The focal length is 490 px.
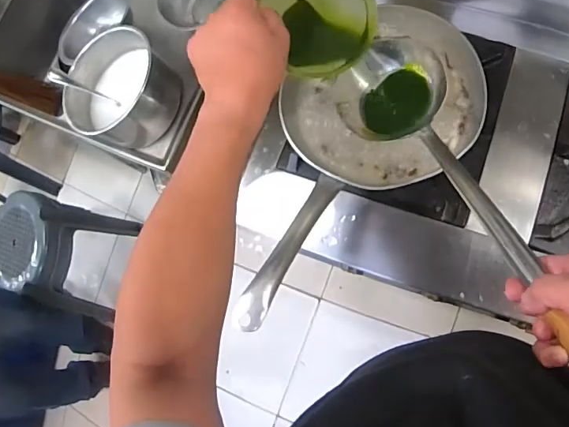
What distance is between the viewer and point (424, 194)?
2.220 ft

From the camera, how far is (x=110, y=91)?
784mm

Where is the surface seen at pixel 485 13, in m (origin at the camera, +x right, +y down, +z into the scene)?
(0.364, -0.371, 0.788)

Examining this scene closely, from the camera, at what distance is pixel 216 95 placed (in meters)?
0.433

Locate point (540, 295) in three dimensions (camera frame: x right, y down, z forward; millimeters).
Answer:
(185, 64, 318)

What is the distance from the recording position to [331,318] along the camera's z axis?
1.516 meters

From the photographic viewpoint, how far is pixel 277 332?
1.584 metres

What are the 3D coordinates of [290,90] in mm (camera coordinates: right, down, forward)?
(6, -180, 698)

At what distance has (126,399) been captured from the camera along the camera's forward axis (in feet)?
1.036

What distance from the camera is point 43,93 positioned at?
1359mm

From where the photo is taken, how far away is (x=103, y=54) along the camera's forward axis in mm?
763

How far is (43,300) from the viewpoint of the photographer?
1.337 m
